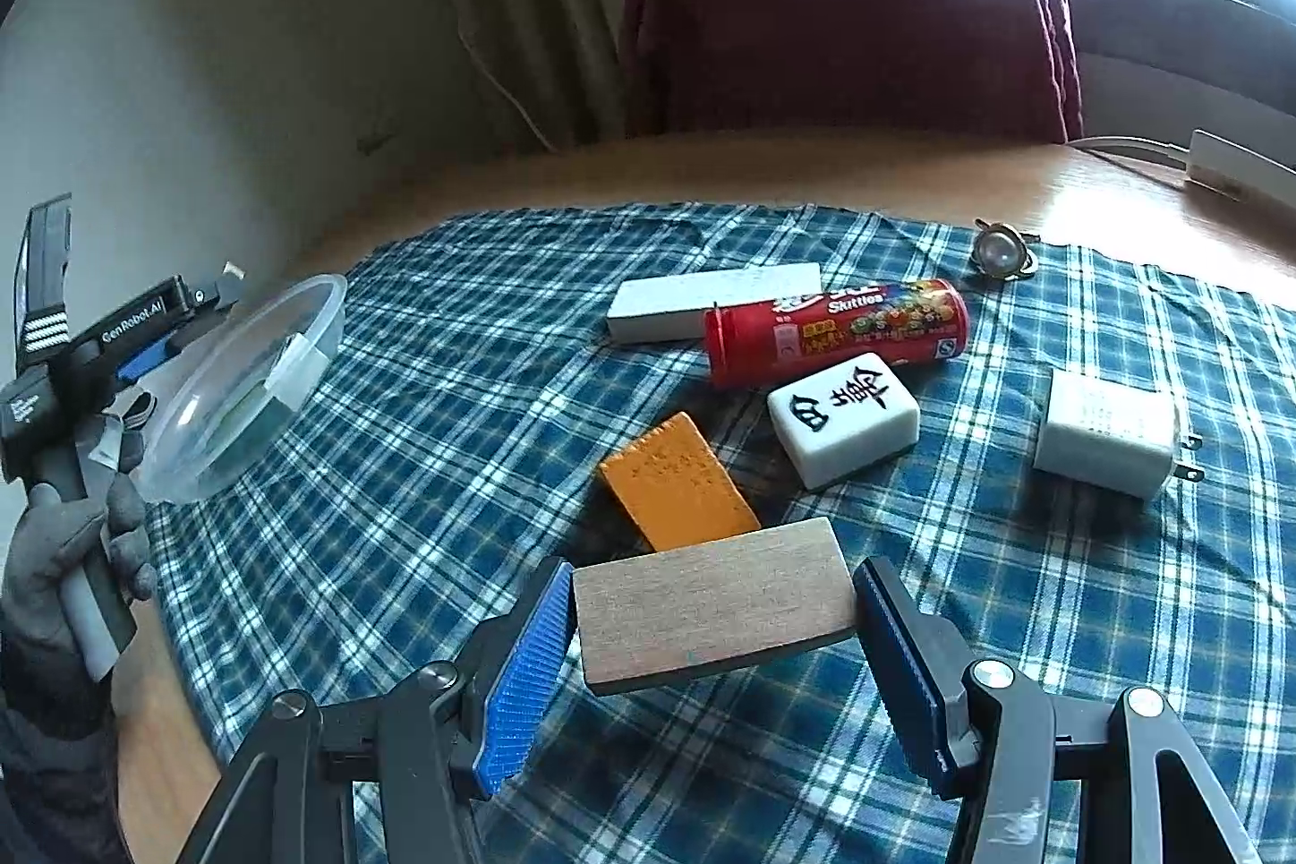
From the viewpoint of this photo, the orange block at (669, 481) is 15.3 centimetres away.
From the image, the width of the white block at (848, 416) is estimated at 4.1 centimetres.
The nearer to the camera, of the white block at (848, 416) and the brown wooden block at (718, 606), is the brown wooden block.
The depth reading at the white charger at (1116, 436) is 12.6 centimetres.
